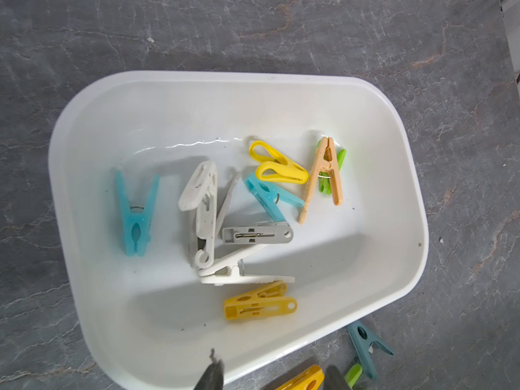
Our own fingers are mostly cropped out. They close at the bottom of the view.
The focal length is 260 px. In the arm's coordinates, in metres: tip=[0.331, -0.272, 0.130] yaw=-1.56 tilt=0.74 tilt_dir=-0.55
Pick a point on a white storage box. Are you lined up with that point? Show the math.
White storage box: at (155, 120)
Where the gripper would land, going straight down: (206, 321)
Gap right in the image ≈ -0.043 m
Gap up in the image ≈ 0.126 m
Image right, in the arm's axes = (cos(yaw), sin(yaw)) = (cos(-1.56), sin(-1.56)) = (0.011, -1.000)
Image up, in the arm's axes = (-sin(yaw), cos(yaw)) = (1.000, 0.011)
Move = gap right × image right + gap up × image up = -0.043 × (0.011, -1.000) + 0.126 × (1.000, 0.011) = (0.126, 0.044) m
Target = tip + move = (0.331, -0.272) + (0.126, 0.044) = (0.457, -0.228) m
Length of the move = √(0.126² + 0.044²) = 0.133 m
Lined up (within 0.02 m)? 0.133 ≥ 0.02, so no
